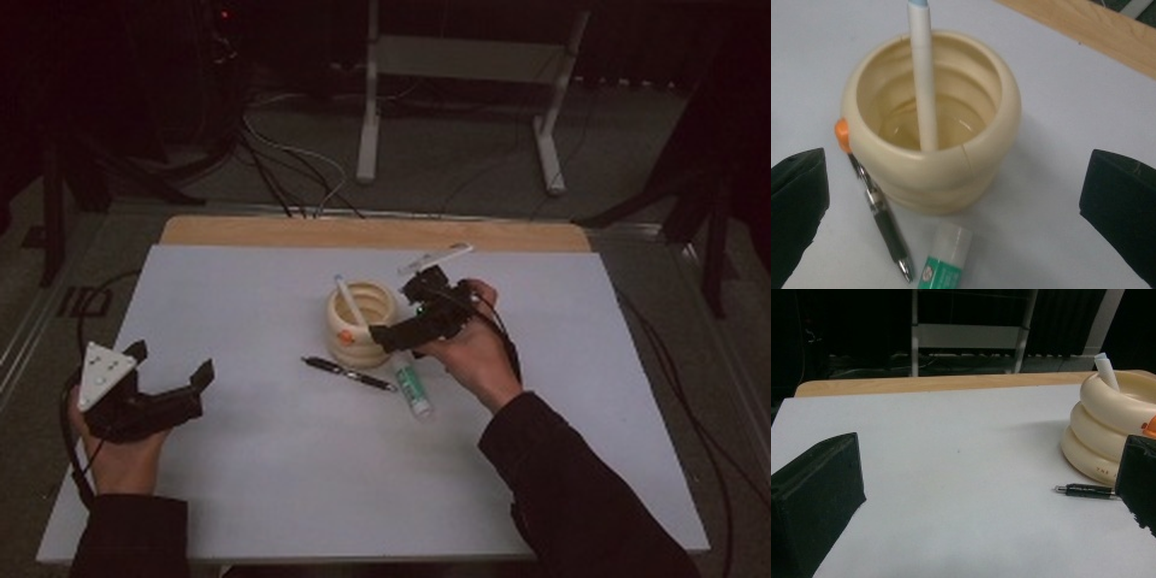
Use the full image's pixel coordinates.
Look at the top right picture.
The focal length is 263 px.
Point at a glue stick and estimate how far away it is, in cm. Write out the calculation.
Position in the image: (944, 265)
Opposite edges: (929, 254), (964, 264)
Size in the image = √((964 − 929)² + (264 − 254)²) = 36 px
Physical size ≈ 2.5 cm
Depth = focal length × physical size / size in the image = 263 × 2.5 / 36 = 18.3 cm
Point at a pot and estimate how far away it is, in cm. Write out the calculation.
Position in the image: (865, 90)
Opposite edges: (850, 78), (1003, 155)
Size in the image = √((1003 − 850)² + (155 − 78)²) = 171 px
Physical size ≈ 9.3 cm
Depth = focal length × physical size / size in the image = 263 × 9.3 / 171 = 14.3 cm
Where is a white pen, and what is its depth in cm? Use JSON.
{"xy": [925, 77], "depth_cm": 15.5}
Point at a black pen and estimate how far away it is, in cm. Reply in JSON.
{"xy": [884, 220], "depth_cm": 19.9}
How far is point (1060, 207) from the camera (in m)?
0.204
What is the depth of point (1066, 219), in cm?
20.0
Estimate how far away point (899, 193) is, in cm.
15.9
